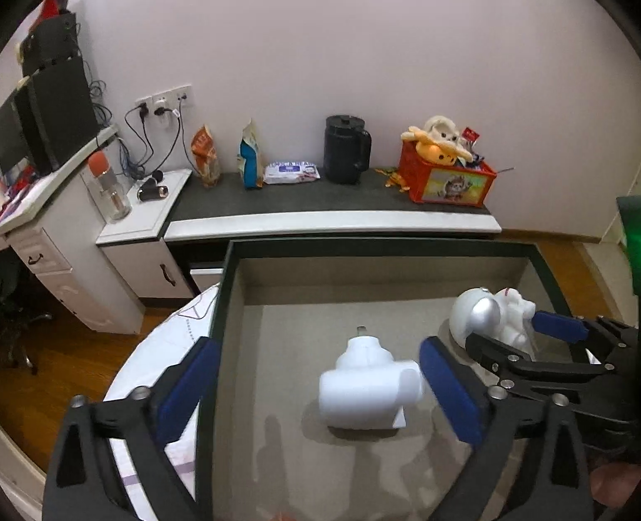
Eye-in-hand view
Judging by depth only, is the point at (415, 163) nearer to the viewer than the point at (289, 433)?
Nope
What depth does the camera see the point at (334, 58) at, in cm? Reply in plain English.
The point at (334, 58) appears at a camera distance of 64.8 cm.
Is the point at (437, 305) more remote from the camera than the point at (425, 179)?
Nope
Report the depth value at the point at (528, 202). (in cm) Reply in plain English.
The distance between the lens and the point at (528, 202) is 114.1 cm.
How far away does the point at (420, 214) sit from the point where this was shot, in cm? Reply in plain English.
Along the camera's viewing axis, the point at (420, 214) is 79.4 cm out.
